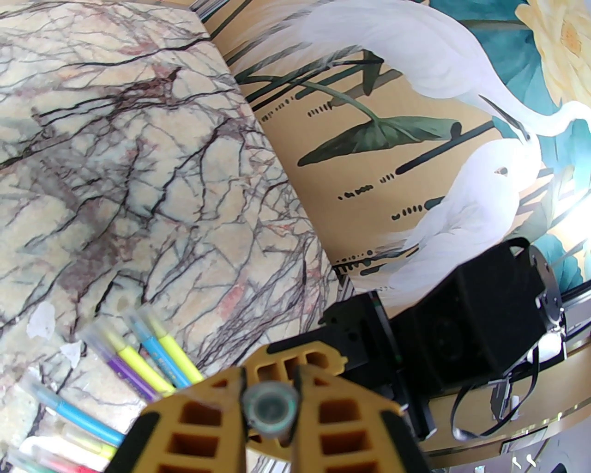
the round cap at pixel (270, 407) z distance from camera: 2.6 inches
camera range to point (295, 352): 5.4 inches
line length the round cap at pixel (270, 407) to point (416, 51): 24.3 inches
point (70, 111) camera range: 10.1 inches
point (416, 51) observed depth: 18.2 inches
distance from camera to point (455, 33): 16.1 inches
